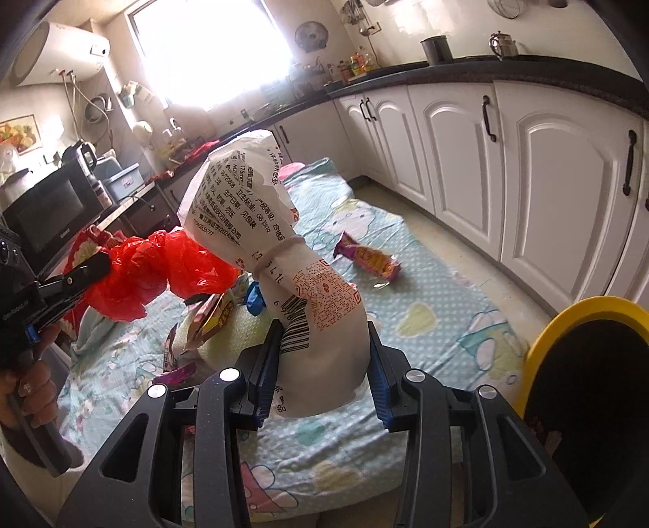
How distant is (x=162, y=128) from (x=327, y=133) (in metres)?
1.227

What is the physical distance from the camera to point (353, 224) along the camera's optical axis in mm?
327

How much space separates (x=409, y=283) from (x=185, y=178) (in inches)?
63.07

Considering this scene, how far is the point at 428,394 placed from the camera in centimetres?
6.6

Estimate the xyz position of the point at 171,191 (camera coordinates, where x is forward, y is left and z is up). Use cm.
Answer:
(136.7, 99.2, 49.9)

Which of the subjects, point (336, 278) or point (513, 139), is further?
point (513, 139)

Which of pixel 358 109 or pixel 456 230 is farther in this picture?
pixel 358 109

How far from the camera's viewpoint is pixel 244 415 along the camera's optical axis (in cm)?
6.3

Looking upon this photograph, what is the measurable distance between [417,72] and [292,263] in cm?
81.8

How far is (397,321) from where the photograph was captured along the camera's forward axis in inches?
7.91

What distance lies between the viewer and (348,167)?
1628 millimetres

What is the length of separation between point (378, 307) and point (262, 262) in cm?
14.0

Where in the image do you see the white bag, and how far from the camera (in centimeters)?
(300,293), 10.2 centimeters

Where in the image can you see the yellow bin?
(568, 320)

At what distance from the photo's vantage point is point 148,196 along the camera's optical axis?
125.7cm

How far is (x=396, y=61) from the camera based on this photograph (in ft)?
4.128

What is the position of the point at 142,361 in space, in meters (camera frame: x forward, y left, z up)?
(0.271, 0.261, -0.136)

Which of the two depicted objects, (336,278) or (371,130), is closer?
(336,278)

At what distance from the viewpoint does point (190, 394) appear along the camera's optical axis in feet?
0.225
